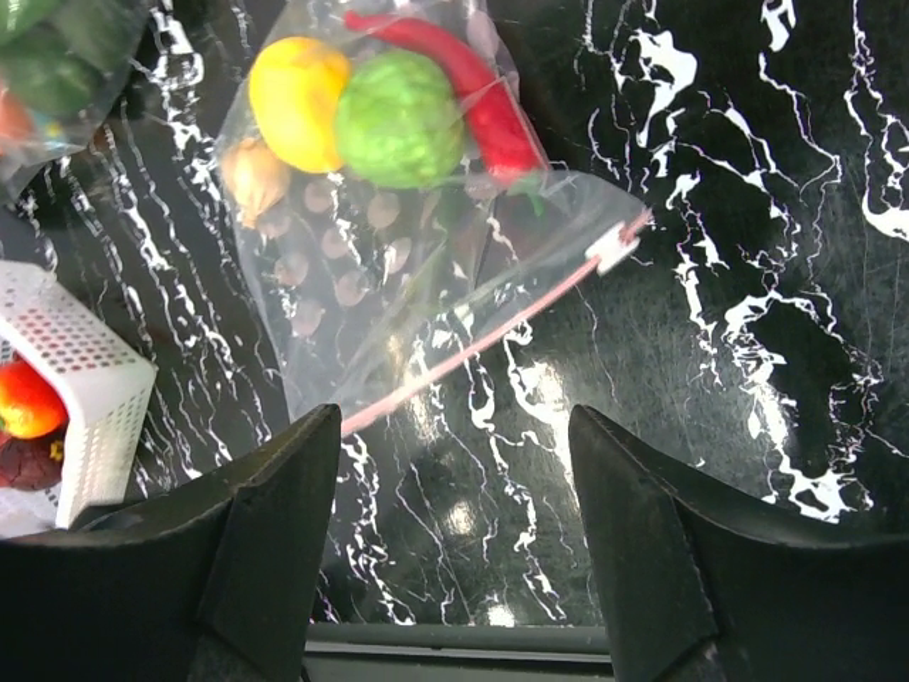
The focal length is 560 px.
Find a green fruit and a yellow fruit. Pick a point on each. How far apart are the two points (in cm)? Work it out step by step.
Green fruit: pixel (398, 118), depth ~ 29.0 cm
Yellow fruit: pixel (296, 101), depth ~ 30.7 cm
Difference across the image ~ 6.1 cm
Depth difference = 30.7 - 29.0 = 1.7 cm
Total distance = sqrt(difference across the image**2 + depth difference**2) = sqrt(6.1**2 + 1.7**2) = 6.3 cm
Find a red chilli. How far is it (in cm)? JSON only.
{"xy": [476, 94], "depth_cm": 29.4}
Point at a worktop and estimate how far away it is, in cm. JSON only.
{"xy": [739, 283], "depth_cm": 30.6}
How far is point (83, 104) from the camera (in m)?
0.442
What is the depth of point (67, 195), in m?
0.530
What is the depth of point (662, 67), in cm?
29.1
